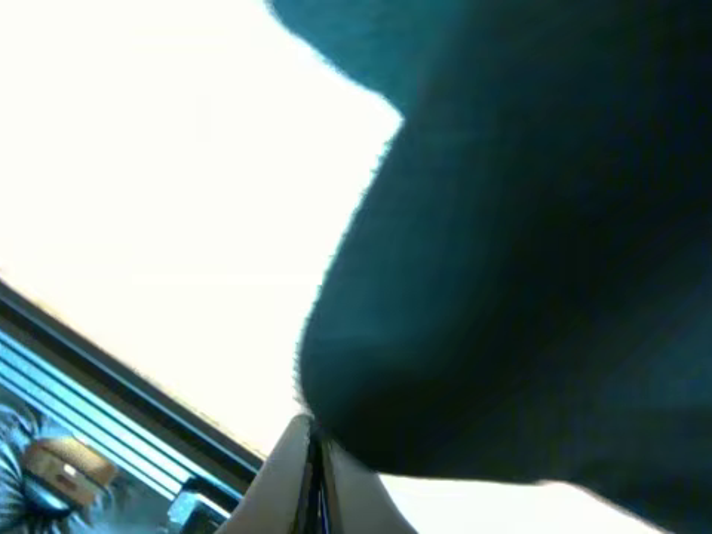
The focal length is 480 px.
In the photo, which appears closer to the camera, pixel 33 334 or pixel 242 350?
pixel 242 350

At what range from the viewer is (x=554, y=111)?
0.10 m

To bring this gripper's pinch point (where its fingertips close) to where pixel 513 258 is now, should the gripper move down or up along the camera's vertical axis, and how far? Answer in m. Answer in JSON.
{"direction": "up", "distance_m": 0.036}

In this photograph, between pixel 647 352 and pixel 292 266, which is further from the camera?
pixel 292 266

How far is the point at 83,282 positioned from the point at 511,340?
0.556 ft

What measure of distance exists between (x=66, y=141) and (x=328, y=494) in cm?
14.5

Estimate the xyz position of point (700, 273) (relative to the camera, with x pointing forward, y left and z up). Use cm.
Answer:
(10.8, -7.3, -0.1)

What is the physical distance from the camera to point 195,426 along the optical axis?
0.22 m

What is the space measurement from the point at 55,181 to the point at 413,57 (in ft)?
0.45

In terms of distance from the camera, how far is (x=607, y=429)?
138 mm

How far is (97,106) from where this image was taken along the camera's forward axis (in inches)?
5.40

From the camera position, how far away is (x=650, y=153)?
97 mm

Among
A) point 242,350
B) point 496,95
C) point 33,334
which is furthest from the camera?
point 33,334

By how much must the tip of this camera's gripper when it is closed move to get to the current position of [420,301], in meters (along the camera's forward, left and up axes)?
(0.036, -0.025, 0.025)

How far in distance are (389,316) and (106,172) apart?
0.340 ft

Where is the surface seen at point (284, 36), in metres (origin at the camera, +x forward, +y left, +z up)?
(0.105, 0.016, 0.051)

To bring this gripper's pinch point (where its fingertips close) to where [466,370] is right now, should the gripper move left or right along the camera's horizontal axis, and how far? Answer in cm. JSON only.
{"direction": "right", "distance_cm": 3.9}

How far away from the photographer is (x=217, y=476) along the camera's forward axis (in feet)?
0.72

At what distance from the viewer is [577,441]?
14.4 cm

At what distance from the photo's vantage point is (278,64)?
0.11 metres

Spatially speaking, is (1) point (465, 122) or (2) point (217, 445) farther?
(2) point (217, 445)

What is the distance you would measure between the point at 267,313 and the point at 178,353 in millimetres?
61

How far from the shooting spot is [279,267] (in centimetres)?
14.9

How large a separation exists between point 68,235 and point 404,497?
0.553ft

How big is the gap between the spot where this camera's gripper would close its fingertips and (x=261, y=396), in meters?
0.10

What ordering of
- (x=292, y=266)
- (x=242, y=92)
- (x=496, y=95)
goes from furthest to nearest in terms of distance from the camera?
(x=292, y=266), (x=242, y=92), (x=496, y=95)

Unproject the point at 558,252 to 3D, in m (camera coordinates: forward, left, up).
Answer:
(0.113, -0.046, 0.003)
